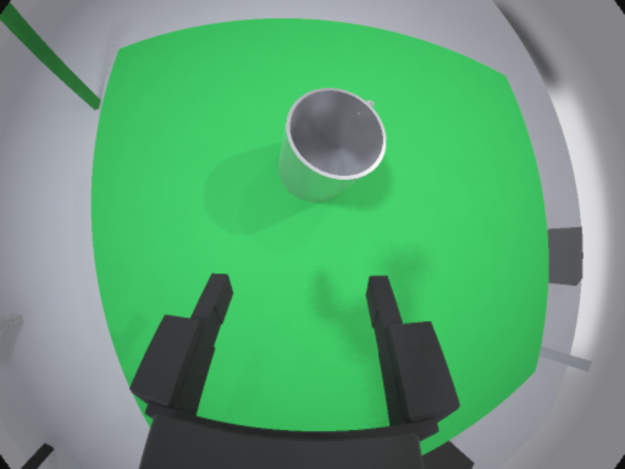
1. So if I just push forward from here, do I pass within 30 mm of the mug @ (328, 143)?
no
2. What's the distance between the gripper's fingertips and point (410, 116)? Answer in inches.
13.9 in
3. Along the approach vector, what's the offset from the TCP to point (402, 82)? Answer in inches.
13.4 in
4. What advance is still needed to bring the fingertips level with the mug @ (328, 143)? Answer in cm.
23.1 cm
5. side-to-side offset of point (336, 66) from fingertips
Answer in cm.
4.1 cm to the right
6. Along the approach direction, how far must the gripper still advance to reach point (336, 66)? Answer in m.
0.319 m
